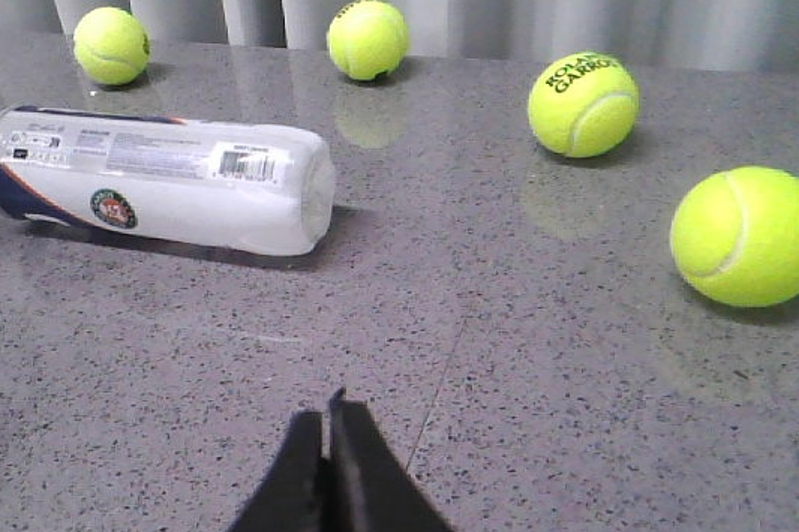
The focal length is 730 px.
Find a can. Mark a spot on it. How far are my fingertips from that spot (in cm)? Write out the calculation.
Where the fingertips would meet: pixel (332, 461), depth ≈ 11.7 cm
Can: pixel (237, 186), depth ≈ 39.4 cm
Ahead = object depth − fingertip depth = 39.4 − 11.7 = 27.7 cm
Right of the fingertips ≈ -4.9 cm
Down from the fingertips ≈ -7.2 cm
Straight-line distance = √(ahead² + right² + down²) = √(27.7² + (-4.9)² + (-7.2)²) = 29.0 cm
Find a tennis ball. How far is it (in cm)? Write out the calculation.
Pixel: (583, 98)
Edge pixels: (583, 53), (583, 156)
Apparent size = 156 − 53 = 103 px
Real size ≈ 6.3 cm
Distance = focal length × real size / apparent size = 730 × 6.3 / 103 = 44.7 cm
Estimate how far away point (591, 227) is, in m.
0.412
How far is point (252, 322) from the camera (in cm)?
37.3
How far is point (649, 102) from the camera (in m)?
0.532
